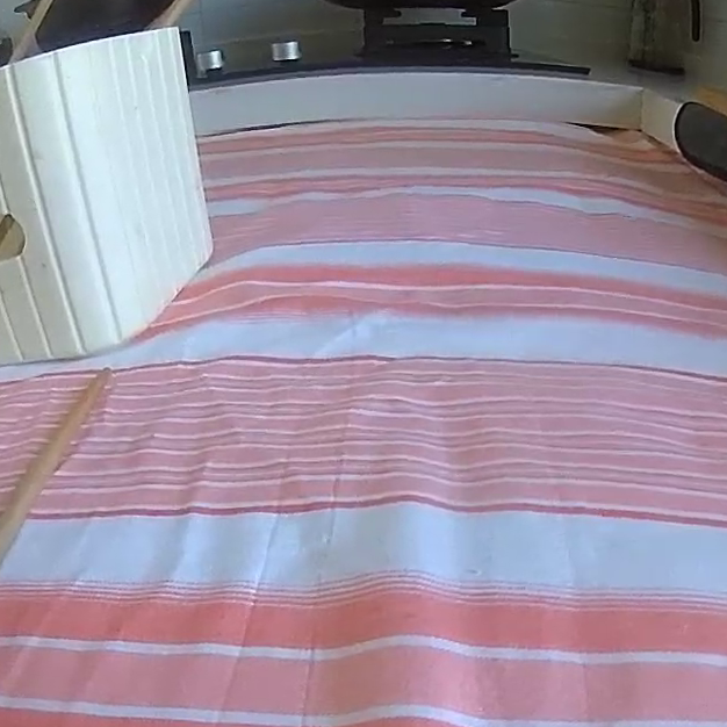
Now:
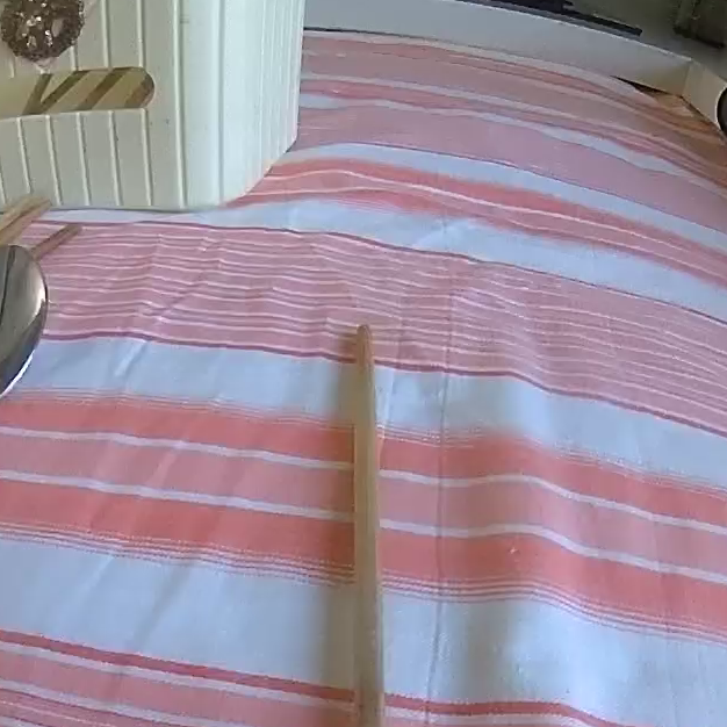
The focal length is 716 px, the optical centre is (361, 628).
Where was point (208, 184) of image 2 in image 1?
[102, 323]
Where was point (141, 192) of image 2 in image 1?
[38, 342]
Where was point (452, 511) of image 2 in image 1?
[322, 693]
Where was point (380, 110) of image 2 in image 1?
[304, 205]
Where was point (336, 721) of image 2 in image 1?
out of view
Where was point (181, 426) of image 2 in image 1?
[37, 620]
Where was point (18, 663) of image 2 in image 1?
out of view
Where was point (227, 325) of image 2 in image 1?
[99, 489]
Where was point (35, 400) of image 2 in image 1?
out of view
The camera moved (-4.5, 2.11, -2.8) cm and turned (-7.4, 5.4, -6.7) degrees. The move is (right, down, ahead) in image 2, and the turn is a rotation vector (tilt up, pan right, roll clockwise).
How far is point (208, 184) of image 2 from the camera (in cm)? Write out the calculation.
Match in image 1: (102, 323)
Lens distortion: too large to triangulate
Depth ≈ 24.7 cm
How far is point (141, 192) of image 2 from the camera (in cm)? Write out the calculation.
Match in image 1: (38, 342)
Lens distortion: too large to triangulate
Depth ≈ 24.8 cm
